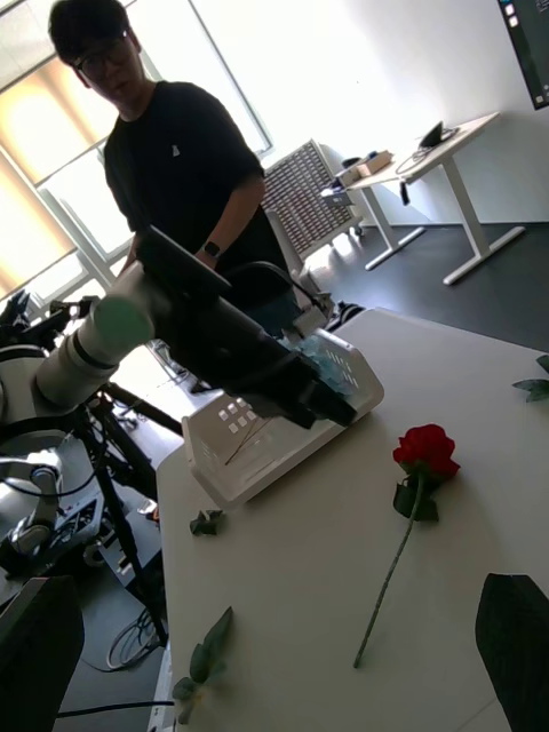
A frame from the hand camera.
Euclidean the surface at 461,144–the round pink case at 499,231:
Not visible
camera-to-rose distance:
0.6m
